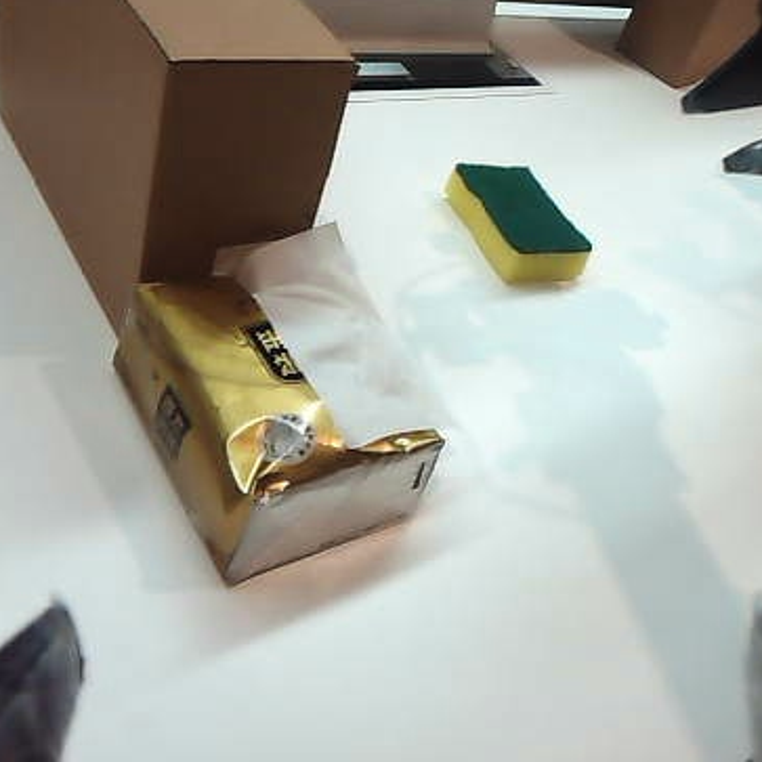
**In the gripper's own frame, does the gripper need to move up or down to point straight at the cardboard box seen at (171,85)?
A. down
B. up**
A

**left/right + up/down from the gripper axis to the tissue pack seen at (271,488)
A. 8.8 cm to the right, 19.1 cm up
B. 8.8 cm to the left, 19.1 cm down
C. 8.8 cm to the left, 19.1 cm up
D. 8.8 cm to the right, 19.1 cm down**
B

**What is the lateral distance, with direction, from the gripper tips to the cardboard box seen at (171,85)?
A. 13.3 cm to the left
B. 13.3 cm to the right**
A

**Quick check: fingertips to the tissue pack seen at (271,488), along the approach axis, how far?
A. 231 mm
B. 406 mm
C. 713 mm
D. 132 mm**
A

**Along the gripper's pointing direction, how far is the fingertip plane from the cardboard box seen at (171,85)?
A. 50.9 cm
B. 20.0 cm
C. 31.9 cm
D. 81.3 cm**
C

